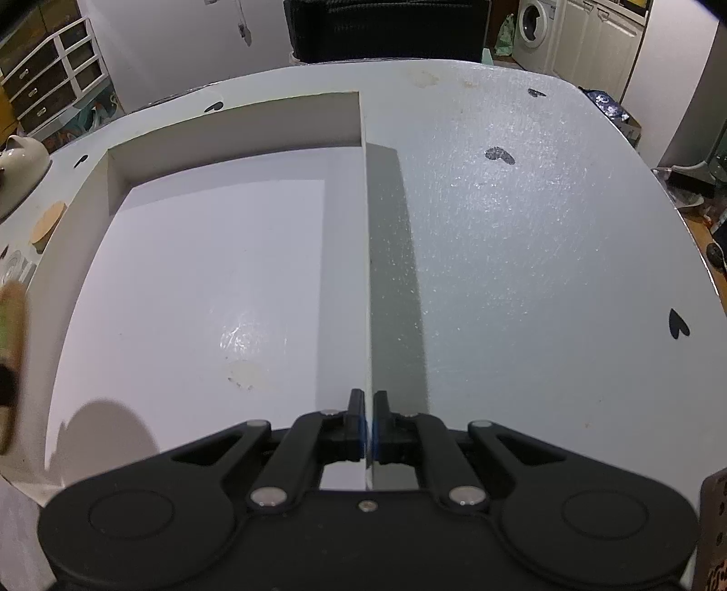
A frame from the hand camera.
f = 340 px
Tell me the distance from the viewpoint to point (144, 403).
16.9 centimeters
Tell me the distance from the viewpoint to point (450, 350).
18.2 centimeters
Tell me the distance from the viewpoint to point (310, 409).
16.8 centimeters
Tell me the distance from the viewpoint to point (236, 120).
24.5 centimeters
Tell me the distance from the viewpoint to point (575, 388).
16.6 centimeters
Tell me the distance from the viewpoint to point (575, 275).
20.2 centimeters
